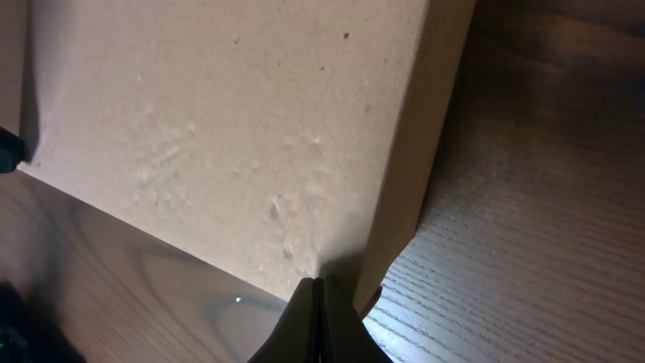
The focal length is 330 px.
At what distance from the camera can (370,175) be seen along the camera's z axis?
91 millimetres

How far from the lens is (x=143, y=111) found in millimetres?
127

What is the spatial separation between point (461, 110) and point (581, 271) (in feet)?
0.312

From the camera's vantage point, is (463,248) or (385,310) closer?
(463,248)

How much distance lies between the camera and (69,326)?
0.363 metres

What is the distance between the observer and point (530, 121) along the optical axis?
0.515 feet

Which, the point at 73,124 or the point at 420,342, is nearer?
the point at 73,124

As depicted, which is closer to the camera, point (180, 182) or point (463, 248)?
point (180, 182)

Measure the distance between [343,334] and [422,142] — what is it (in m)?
0.091

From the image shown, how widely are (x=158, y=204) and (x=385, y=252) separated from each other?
88 millimetres

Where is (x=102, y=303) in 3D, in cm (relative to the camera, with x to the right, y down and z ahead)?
(-22.2, 12.5, 33.0)

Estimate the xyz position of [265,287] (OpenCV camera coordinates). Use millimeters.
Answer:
(-17, 35, 106)

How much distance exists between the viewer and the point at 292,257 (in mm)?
101

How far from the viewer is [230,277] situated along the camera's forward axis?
0.820 ft

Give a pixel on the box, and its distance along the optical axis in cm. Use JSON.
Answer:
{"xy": [233, 131], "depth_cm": 10.9}

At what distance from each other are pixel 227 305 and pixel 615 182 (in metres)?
0.250

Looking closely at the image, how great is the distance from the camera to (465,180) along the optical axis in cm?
17.2

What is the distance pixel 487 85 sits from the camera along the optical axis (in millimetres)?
164
